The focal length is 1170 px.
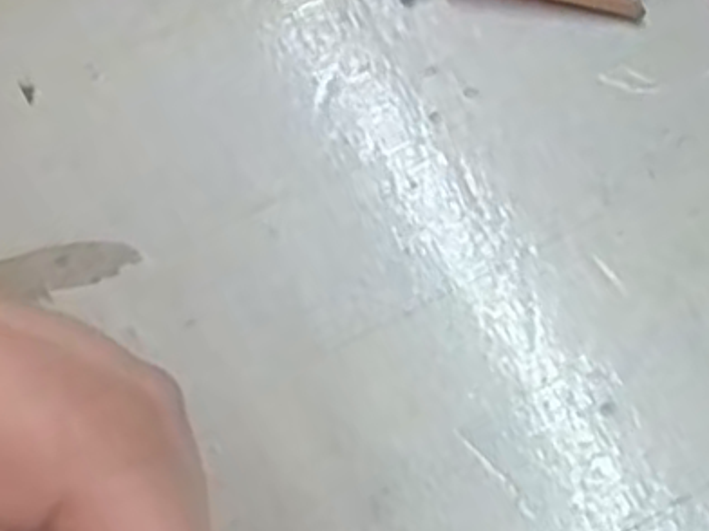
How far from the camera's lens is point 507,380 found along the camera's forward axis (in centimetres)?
24.0

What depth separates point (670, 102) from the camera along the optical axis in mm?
252

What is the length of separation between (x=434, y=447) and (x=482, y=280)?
0.036 m

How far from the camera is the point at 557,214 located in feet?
0.811

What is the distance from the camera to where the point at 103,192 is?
258 millimetres

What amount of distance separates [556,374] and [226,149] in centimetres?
8.6

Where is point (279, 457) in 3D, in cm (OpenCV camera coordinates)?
(-1.5, 3.9, 24.0)

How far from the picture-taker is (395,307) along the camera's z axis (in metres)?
0.246

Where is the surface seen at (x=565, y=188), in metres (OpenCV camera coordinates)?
(0.045, -0.017, 0.249)

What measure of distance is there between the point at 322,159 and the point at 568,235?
0.056 meters

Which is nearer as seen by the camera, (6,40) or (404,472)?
(404,472)

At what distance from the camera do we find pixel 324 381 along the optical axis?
24.4 cm

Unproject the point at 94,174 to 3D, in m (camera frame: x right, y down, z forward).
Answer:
(-0.055, -0.020, 0.258)

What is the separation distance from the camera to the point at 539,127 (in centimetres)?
25.3

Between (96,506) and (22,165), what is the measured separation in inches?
5.47

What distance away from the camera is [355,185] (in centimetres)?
25.3

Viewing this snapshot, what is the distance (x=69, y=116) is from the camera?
0.263 metres

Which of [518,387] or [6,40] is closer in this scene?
[518,387]

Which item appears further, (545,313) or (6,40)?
(6,40)

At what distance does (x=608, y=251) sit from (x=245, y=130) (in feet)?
0.273
